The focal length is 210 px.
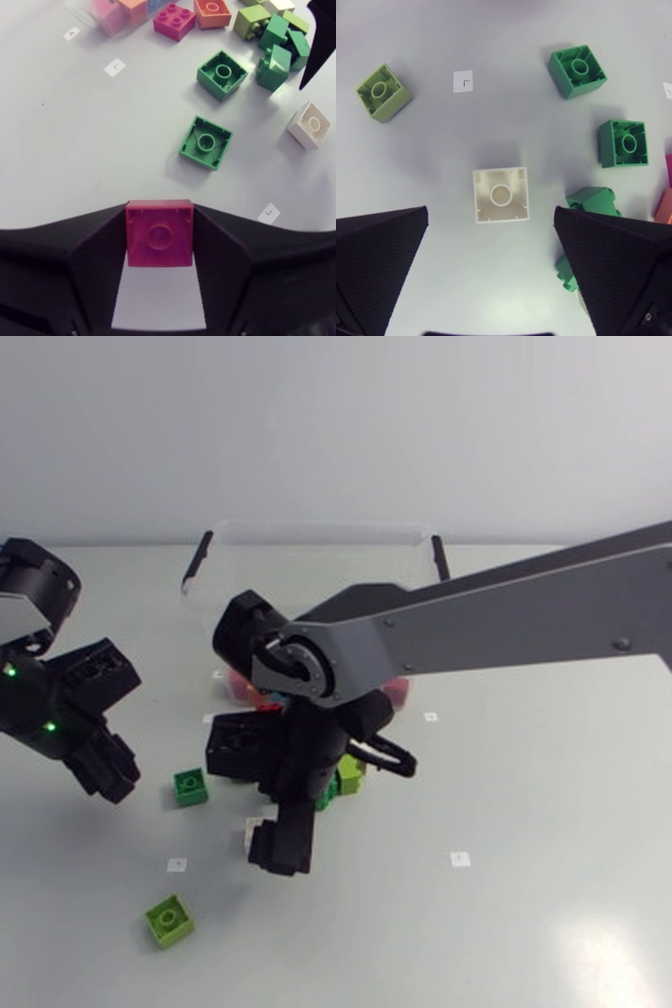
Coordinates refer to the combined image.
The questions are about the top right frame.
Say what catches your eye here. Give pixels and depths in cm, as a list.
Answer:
- cream square brick [502,195]: 12.4 cm

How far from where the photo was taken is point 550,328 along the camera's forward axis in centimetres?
13.9

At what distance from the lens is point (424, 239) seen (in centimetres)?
14.1

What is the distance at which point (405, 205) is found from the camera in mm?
142

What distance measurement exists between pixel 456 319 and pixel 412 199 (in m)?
0.105

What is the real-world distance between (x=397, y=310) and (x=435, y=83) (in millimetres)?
194

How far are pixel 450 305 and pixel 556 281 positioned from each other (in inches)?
3.29

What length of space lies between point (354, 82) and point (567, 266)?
0.229 meters

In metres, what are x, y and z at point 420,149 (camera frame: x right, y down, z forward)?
(-0.060, -0.014, 0.145)

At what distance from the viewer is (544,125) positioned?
14.9cm

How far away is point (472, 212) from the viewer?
0.471 ft

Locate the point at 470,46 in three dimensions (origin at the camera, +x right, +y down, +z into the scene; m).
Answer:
(-0.027, -0.099, 0.152)

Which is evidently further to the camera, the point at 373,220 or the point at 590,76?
the point at 590,76

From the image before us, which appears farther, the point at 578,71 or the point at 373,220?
the point at 578,71

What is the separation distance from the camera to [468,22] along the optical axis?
15.3 cm

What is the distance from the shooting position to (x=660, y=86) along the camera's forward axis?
0.155 metres

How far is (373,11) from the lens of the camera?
0.153m
